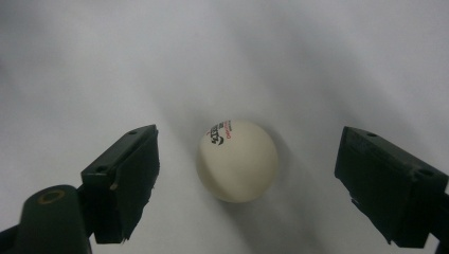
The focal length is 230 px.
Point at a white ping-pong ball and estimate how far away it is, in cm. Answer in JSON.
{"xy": [238, 159], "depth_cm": 9.5}
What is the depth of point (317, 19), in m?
0.137
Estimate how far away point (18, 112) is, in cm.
14.2
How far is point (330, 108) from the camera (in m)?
0.134
